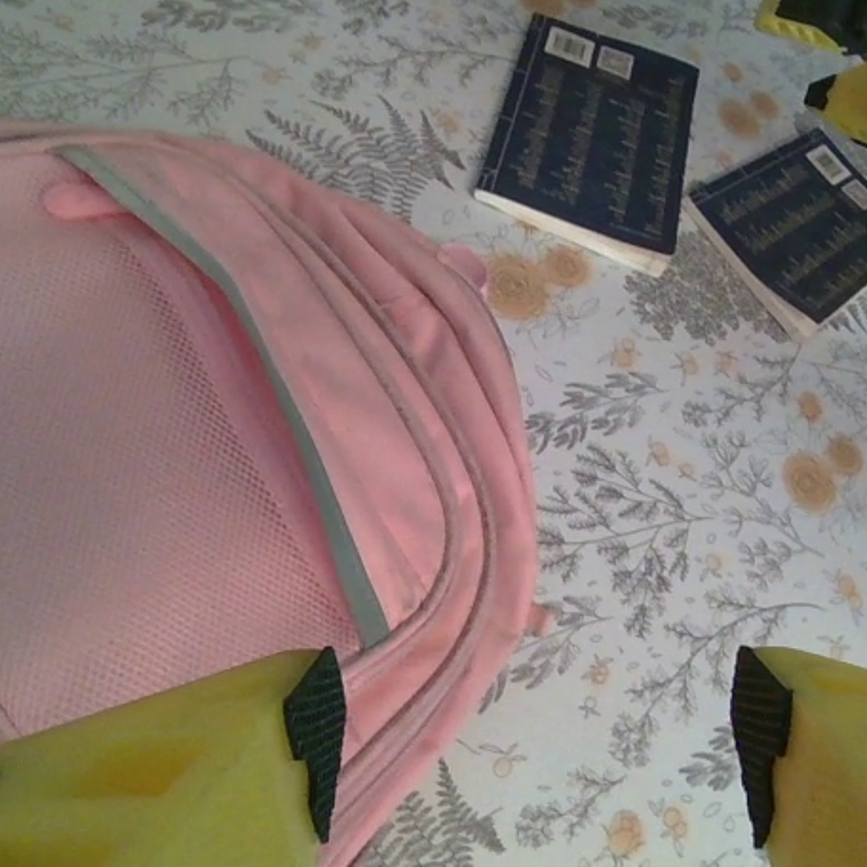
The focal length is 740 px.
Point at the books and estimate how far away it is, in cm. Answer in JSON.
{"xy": [590, 135], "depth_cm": 49.1}
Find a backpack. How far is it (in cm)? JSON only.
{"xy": [141, 432], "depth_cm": 23.1}
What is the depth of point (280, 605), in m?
0.23
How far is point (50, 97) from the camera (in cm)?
37.5
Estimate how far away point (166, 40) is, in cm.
41.6
